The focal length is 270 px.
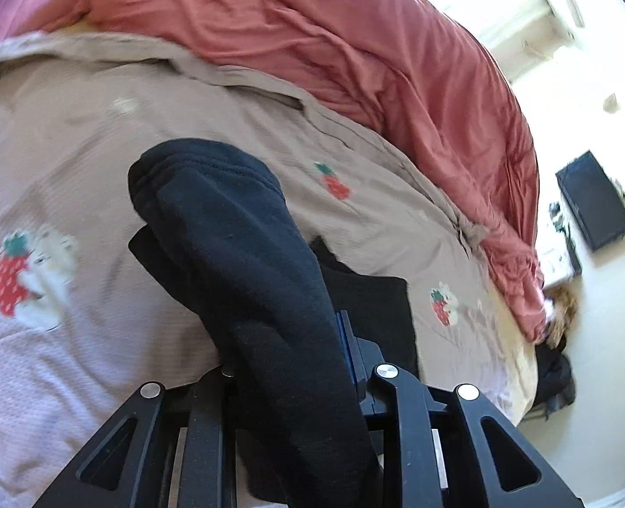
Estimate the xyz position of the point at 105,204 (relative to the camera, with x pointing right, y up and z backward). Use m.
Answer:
(-0.184, 0.045, -0.186)

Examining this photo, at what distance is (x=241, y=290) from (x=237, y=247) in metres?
0.013

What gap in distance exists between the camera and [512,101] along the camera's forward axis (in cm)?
53.0

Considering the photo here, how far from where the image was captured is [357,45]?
1.299ft

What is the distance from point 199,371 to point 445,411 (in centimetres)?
18.3

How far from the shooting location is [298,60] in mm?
398

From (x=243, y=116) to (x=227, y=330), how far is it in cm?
35.2

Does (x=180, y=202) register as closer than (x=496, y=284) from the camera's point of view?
Yes

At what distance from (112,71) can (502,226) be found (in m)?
1.033

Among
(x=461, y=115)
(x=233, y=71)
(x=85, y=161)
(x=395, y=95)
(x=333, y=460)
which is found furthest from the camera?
(x=461, y=115)

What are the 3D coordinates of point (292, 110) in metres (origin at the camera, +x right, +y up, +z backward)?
(-0.032, 0.238, -0.402)

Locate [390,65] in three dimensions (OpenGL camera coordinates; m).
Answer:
(0.162, 0.386, -0.436)

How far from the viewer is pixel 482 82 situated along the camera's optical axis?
0.486m

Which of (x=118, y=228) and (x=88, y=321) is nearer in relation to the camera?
(x=88, y=321)

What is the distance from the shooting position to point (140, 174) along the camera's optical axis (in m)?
0.081

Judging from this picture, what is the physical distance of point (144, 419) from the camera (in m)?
0.050

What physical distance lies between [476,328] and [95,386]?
647mm

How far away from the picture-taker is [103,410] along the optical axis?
0.405 feet

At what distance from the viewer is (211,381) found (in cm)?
7.1

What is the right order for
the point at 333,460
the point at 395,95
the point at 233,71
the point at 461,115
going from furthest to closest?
1. the point at 461,115
2. the point at 395,95
3. the point at 233,71
4. the point at 333,460

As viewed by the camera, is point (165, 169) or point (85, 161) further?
point (85, 161)

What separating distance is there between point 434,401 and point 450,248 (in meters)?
0.594

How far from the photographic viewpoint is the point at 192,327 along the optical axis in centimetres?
19.8
